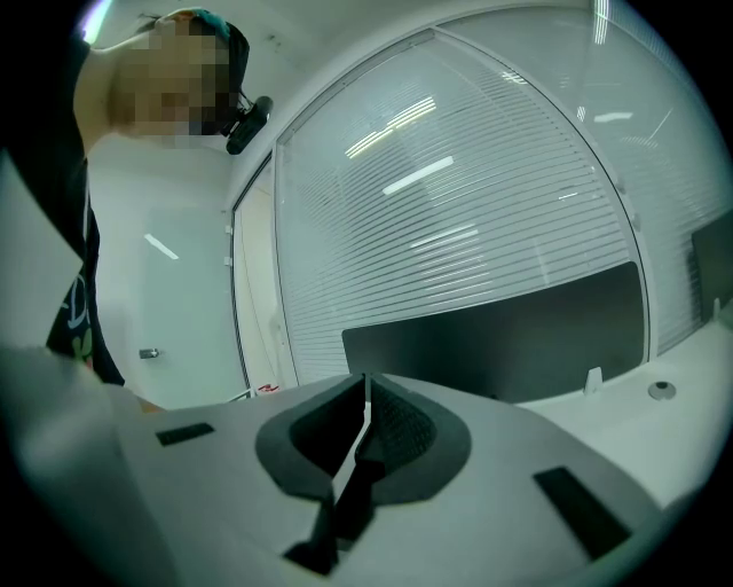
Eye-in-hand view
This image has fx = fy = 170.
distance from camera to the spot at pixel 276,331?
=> ~68.7 in.
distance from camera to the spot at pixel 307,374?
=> ~27.2 in.
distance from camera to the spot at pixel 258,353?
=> ~60.2 in.
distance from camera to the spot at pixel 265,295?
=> ~67.1 in.
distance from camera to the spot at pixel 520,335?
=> ~11.0 in.
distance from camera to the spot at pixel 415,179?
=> ~17.4 in.
